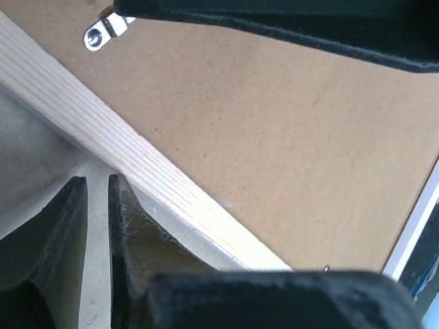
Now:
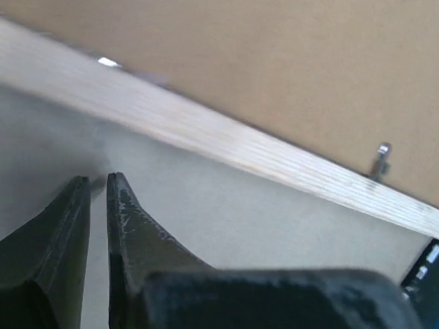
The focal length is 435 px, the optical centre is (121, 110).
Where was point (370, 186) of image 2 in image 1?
hidden
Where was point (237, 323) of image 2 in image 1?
on the gripper
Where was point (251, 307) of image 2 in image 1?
on the gripper
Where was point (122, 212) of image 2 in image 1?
on the gripper
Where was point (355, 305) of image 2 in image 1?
on the gripper
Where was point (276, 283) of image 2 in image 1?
on the gripper
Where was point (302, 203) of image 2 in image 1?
hidden
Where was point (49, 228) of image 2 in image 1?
on the gripper
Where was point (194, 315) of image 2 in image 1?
on the gripper
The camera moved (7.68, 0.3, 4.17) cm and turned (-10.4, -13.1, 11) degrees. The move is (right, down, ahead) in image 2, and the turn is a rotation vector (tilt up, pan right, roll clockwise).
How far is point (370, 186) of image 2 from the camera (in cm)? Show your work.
Same point in image 1: hidden, so can't triangulate
Depth ≈ 21.6 cm
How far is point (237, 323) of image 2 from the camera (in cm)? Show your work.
Same point in image 1: it moves with the camera, so can't triangulate
Depth ≈ 3.0 cm
